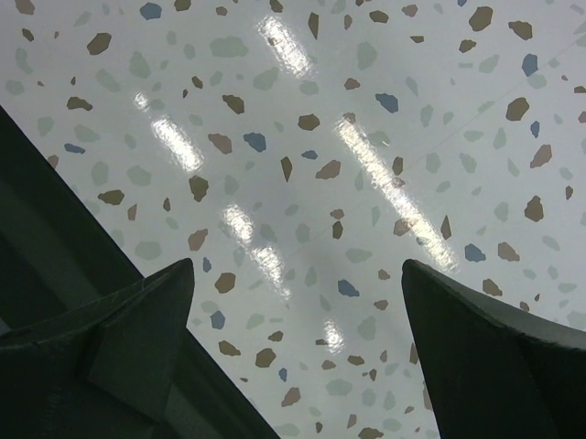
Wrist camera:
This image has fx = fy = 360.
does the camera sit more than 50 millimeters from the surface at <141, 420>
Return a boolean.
True
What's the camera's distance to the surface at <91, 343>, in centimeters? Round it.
8 centimeters
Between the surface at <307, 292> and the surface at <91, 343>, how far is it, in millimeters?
218 millimeters
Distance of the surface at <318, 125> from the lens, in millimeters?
270 millimeters
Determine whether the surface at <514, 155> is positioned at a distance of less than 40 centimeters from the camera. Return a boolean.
True
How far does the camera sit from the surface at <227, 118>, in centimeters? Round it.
27 centimeters
